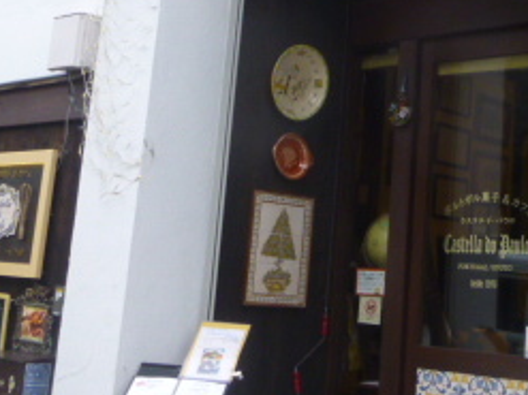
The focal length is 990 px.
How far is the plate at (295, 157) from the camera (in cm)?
504.7
